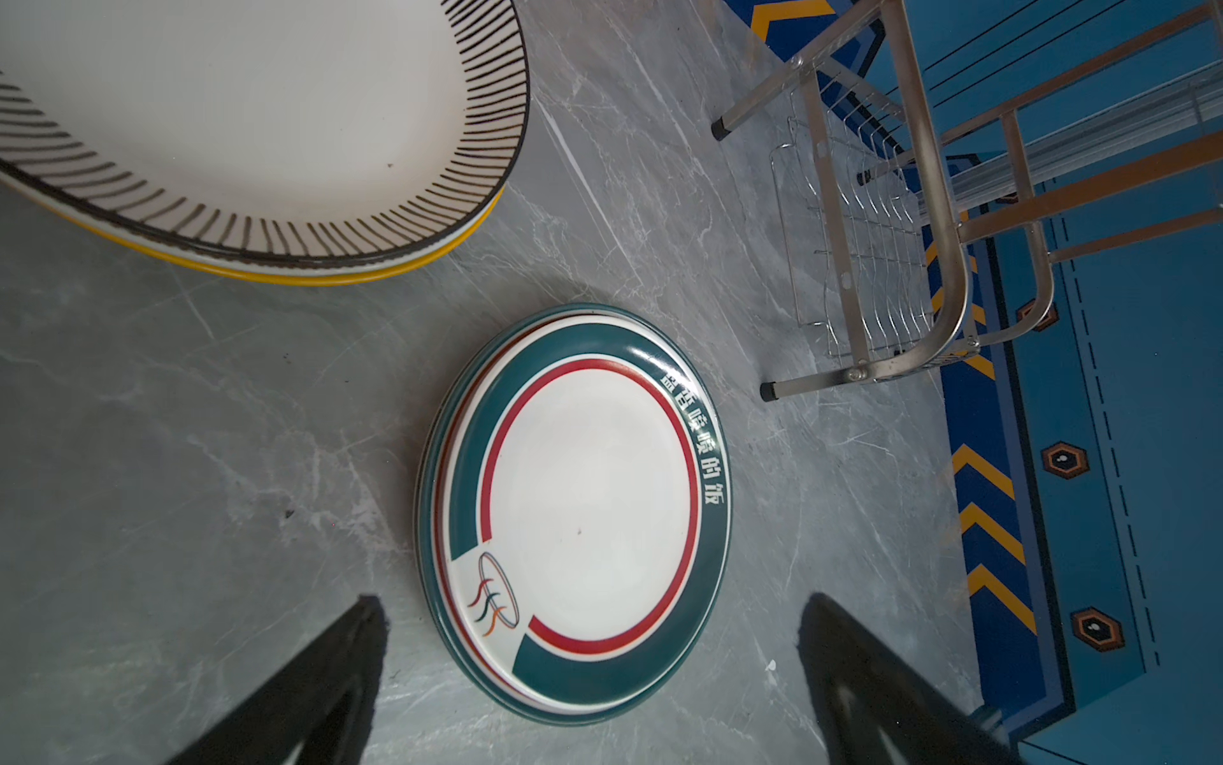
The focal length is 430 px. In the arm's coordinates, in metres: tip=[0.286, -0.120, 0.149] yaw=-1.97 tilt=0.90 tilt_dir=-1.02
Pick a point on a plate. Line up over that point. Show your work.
Plate: pixel (575, 482)
Where the gripper would land: (455, 556)
Offset right in the image ~ 0.064 m
Offset up in the image ~ 0.027 m
Image right, in the arm's axes = (cos(yaw), sin(yaw)) = (cos(-1.97), sin(-1.97)) = (-0.389, -0.921)
Image up, in the arm's axes = (-sin(yaw), cos(yaw)) = (0.921, -0.389)
Move = offset right * image right + offset up * image up = 0.064 * (-0.389, -0.921) + 0.027 * (0.921, -0.389) = (0.000, -0.069) m
Goal = tip + move = (0.286, -0.120) + (0.000, -0.069) = (0.286, -0.189) m
Distance to move = sqrt(0.000**2 + (-0.069)**2) = 0.069 m
Lined up before the move (within 0.02 m)? 0.069 >= 0.02, so no
